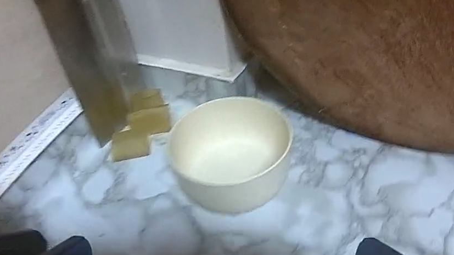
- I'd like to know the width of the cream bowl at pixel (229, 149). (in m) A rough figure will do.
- Something like 0.11 meters.
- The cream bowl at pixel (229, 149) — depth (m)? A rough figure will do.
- 0.43 meters, roughly.
